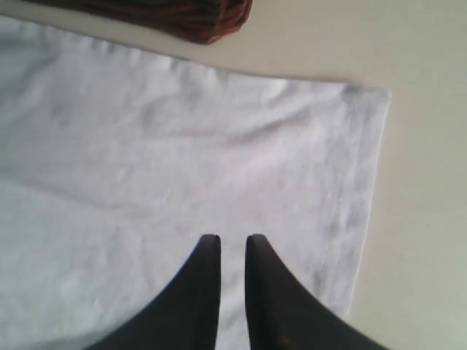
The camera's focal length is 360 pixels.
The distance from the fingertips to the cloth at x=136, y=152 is 13.0 centimeters.
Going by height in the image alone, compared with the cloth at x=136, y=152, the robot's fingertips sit lower.
